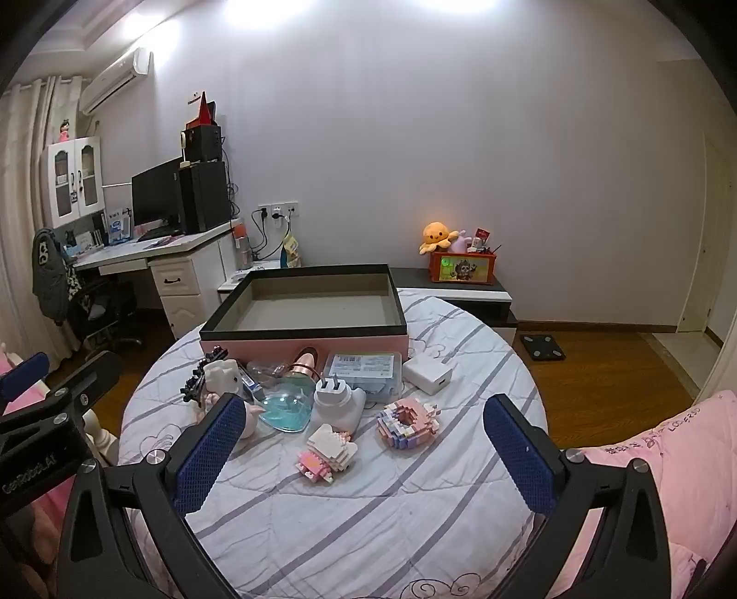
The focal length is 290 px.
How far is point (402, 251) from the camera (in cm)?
155.5
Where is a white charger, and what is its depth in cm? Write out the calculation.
Pixel: (423, 371)
Edges: (406, 361), (446, 384)
Size in the image = √((446 − 406)² + (384 − 361)²) = 46 px
Physical size ≈ 5.6 cm
Distance = focal length × physical size ÷ size in the image = 290 × 5.6 ÷ 46 = 35.3 cm
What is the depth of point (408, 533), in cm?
17.3
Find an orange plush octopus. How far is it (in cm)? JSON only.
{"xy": [436, 233], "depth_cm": 132.5}
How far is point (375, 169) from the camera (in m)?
1.356
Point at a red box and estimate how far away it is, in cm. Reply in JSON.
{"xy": [472, 267], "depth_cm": 133.7}
